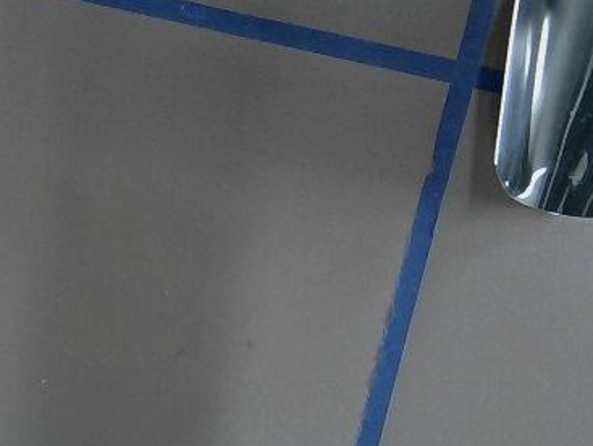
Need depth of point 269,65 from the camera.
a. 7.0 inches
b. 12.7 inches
b.
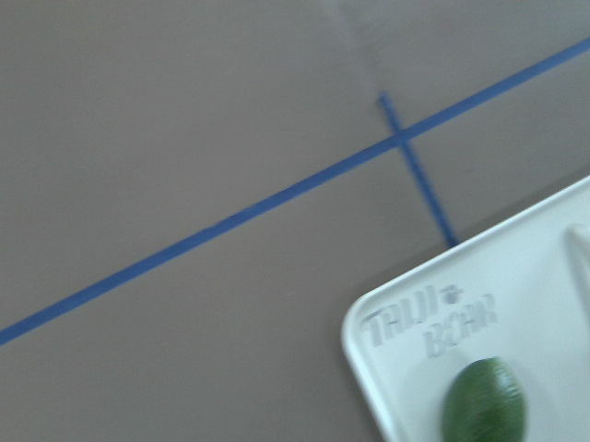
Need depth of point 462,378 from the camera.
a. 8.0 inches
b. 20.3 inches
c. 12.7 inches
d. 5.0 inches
c.
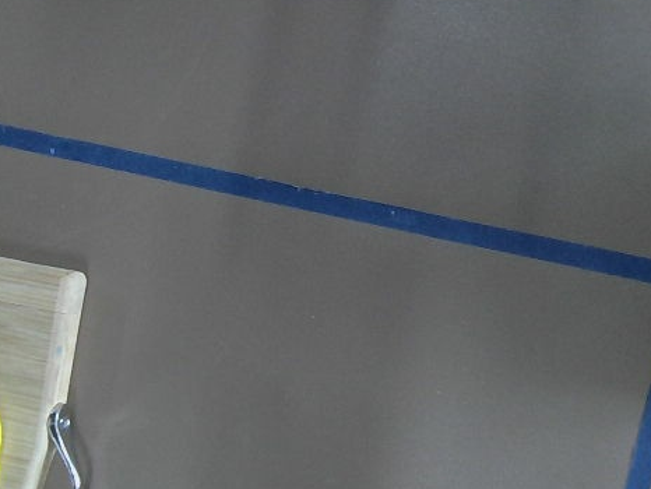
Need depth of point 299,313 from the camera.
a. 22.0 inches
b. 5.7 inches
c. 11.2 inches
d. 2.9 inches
c.
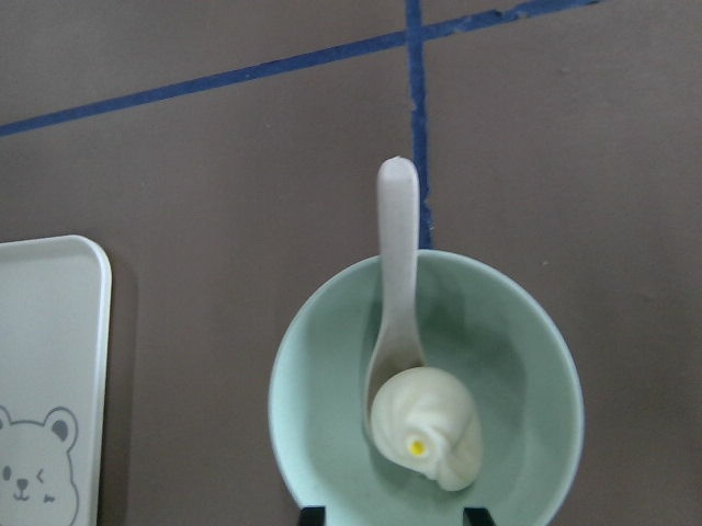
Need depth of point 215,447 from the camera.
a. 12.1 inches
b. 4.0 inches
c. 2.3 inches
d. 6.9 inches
a.
